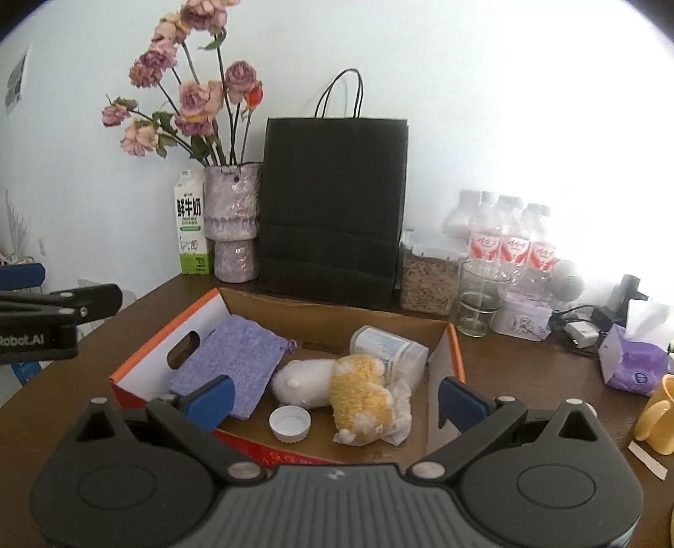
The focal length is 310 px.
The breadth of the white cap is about 42 mm.
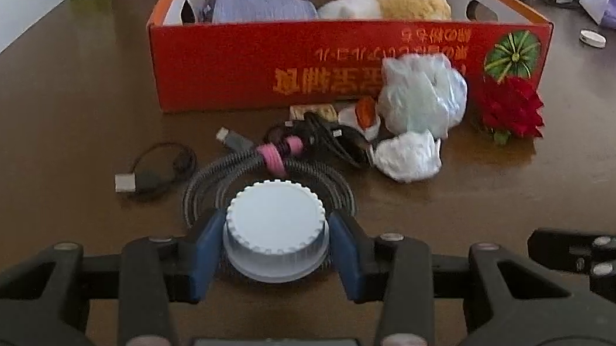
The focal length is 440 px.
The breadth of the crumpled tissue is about 30 mm.
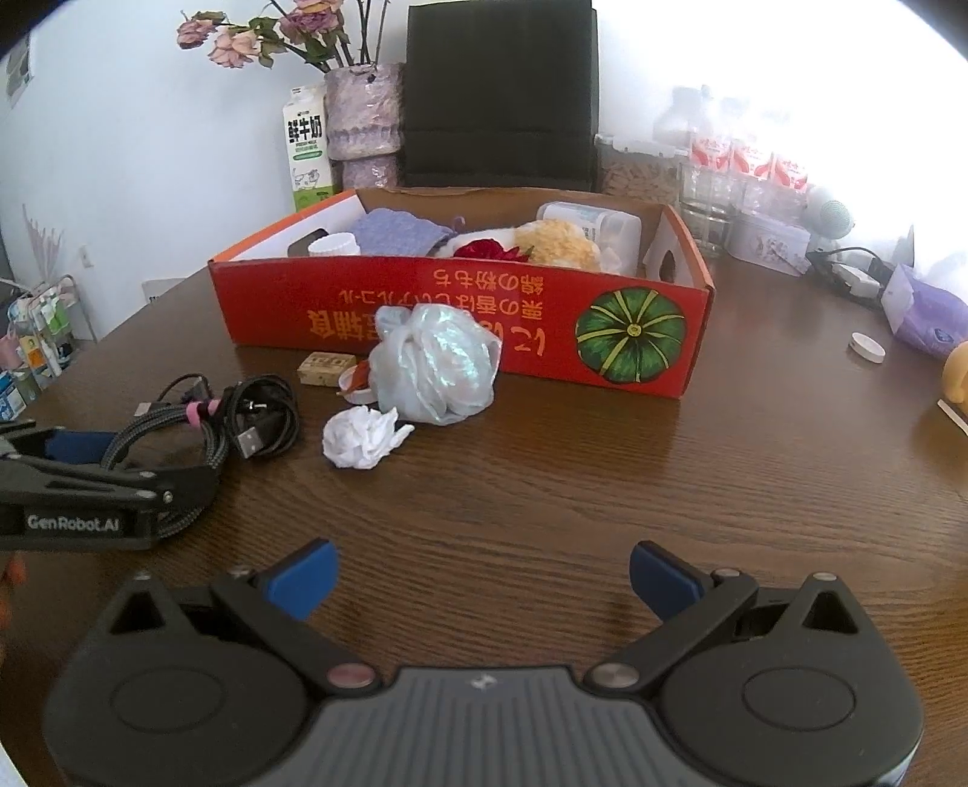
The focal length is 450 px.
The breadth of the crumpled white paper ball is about 40 mm.
